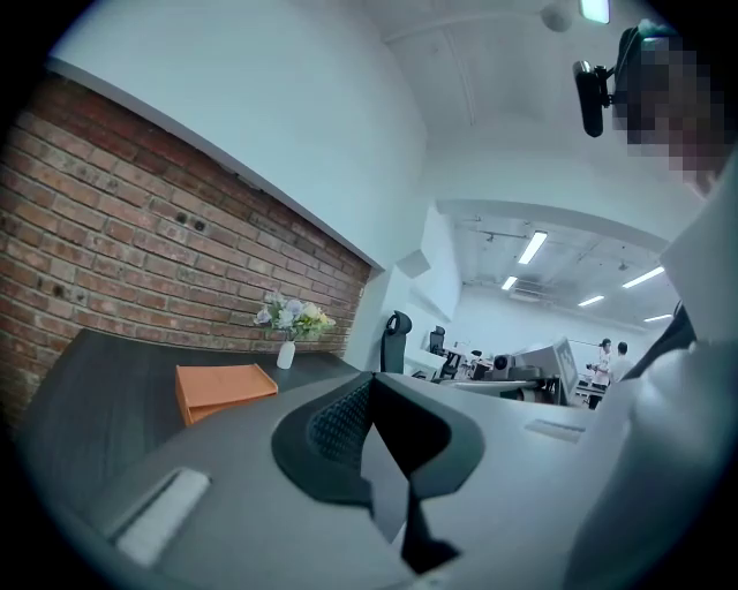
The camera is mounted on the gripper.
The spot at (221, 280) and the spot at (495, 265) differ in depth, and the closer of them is the spot at (221, 280).
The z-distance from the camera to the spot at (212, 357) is 50 centimeters.
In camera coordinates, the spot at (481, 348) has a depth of 443 centimeters.
